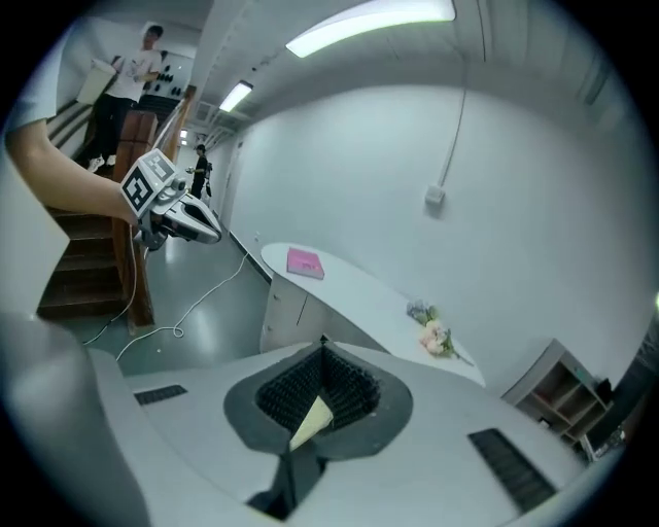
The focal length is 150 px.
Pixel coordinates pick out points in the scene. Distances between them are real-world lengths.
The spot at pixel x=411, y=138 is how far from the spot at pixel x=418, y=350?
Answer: Looks like 110.5cm.
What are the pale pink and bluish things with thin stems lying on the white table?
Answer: They are flowers.
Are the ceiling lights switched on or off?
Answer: The ceiling lights are switched on.
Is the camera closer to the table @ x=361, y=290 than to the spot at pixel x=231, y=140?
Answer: Yes.
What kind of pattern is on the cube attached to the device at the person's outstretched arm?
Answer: The cube has black-and-white square marker patterns on it.
